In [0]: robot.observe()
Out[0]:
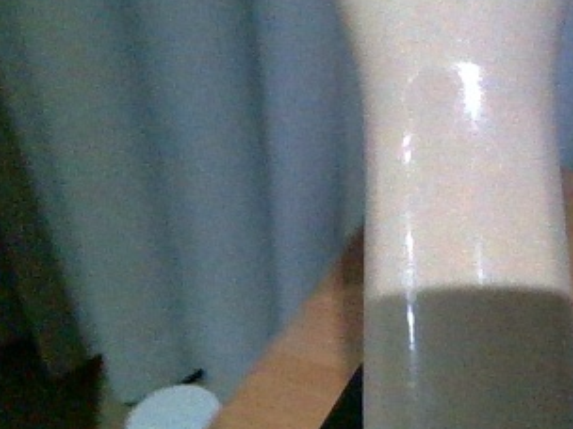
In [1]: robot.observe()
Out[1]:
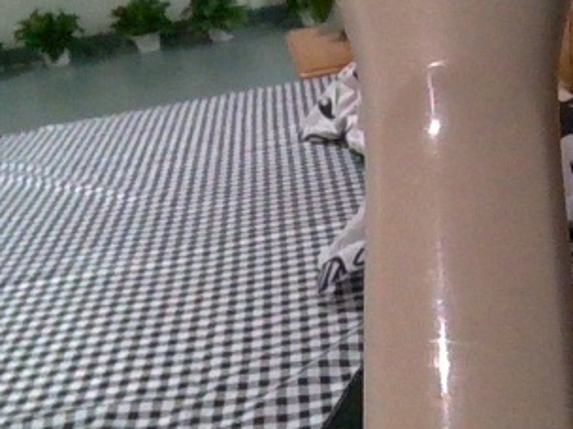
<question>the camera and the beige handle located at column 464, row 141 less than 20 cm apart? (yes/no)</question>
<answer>yes</answer>
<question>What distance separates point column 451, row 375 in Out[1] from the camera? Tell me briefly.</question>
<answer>Estimated at 7.2 cm.</answer>
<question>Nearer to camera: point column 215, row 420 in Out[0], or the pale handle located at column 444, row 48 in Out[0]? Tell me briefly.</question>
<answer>The pale handle located at column 444, row 48 in Out[0] is the nearer one.</answer>
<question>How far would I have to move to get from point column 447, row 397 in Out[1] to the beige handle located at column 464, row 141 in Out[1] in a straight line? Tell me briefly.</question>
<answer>My estimate is 2.9 cm.</answer>
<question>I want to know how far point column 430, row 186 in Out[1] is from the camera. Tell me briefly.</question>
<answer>About 8.2 cm from the camera.</answer>
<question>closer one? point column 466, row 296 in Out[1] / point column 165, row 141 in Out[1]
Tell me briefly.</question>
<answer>Point column 466, row 296 in Out[1], I think.</answer>
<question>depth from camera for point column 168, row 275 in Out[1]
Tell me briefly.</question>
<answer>97.1 cm.</answer>
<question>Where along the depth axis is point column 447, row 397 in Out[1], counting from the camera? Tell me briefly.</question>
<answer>Close to 7.1 cm.</answer>
